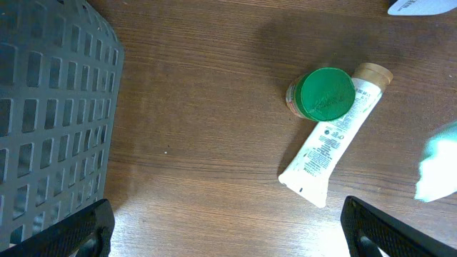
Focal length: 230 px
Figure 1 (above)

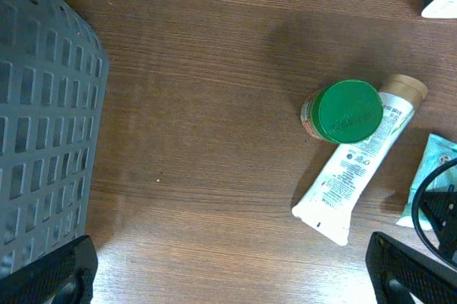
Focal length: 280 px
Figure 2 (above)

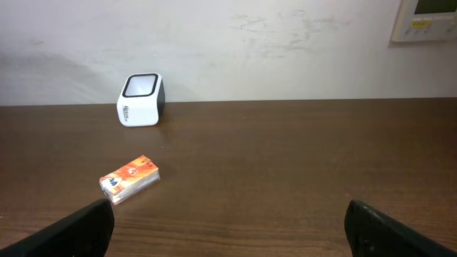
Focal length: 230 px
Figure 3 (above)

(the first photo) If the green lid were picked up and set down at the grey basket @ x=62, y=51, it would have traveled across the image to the left.
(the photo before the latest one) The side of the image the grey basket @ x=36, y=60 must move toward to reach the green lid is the right.
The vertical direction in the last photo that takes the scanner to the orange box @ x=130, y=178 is down.
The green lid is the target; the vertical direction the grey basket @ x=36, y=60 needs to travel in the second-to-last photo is down.
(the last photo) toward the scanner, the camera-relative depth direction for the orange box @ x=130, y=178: farther
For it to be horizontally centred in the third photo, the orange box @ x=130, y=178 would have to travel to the right.
